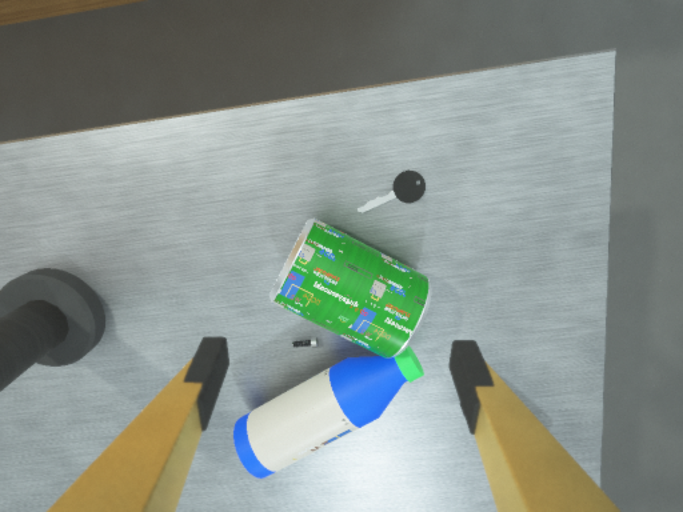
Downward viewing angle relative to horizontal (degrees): 73
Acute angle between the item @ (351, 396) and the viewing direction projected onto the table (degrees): 52
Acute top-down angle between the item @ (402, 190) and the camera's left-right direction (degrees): 41
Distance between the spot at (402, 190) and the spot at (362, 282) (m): 0.093
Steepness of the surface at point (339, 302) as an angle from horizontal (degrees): 0
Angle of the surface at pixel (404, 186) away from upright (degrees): 90
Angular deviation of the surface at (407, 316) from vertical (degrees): 70
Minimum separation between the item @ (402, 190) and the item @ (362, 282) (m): 0.026
